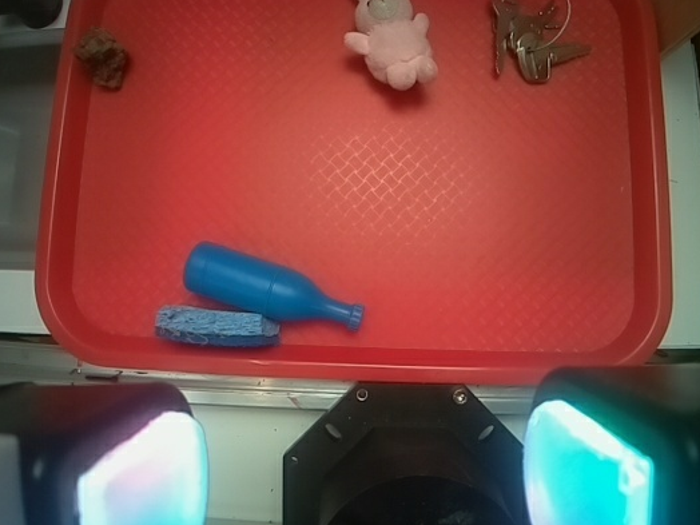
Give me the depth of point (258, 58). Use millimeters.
Roughly 312 millimetres from the viewpoint.

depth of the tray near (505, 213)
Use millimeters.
Its depth is about 306 millimetres.

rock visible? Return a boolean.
True

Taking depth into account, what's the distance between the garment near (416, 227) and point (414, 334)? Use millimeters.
This photo doesn't show any garment.

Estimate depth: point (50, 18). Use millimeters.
Around 316 millimetres.

